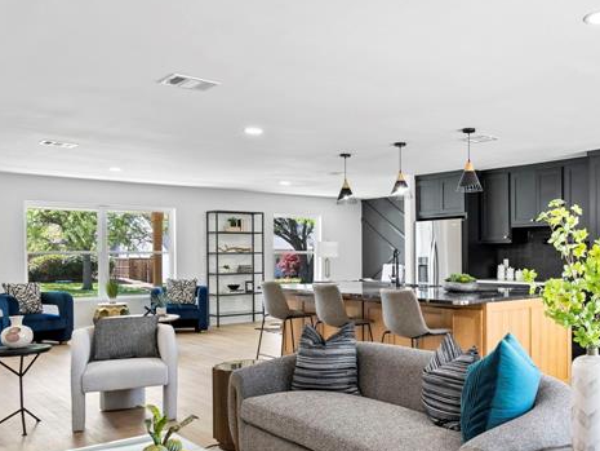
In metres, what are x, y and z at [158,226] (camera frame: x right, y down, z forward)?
(-2.20, 0.05, 11.09)

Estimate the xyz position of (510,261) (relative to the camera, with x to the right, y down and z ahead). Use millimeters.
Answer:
(2887, 493, 8462)

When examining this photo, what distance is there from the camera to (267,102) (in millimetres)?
5000

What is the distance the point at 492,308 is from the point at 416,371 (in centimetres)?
183

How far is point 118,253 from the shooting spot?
1071 centimetres

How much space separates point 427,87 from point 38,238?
742cm

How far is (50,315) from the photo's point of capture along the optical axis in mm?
9190

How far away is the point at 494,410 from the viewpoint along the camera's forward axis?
2456 millimetres

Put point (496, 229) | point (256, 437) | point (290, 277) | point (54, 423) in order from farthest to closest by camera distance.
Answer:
point (290, 277), point (496, 229), point (54, 423), point (256, 437)

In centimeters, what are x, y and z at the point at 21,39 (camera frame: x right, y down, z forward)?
(-140, -96, 375)

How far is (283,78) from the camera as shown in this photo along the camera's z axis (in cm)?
430

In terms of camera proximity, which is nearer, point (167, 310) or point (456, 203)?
point (456, 203)

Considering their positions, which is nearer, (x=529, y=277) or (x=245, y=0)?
(x=529, y=277)

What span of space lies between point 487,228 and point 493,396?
6345mm

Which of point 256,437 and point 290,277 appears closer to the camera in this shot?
point 256,437

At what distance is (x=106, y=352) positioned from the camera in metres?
5.17

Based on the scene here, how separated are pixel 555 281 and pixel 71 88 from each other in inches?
147

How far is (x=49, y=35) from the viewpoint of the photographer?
367cm

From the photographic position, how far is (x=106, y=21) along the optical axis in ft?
11.2

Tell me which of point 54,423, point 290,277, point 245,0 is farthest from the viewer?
point 290,277

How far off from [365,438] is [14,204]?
8274mm

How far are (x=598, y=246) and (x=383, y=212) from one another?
34.7ft

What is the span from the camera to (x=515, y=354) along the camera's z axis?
2556 millimetres
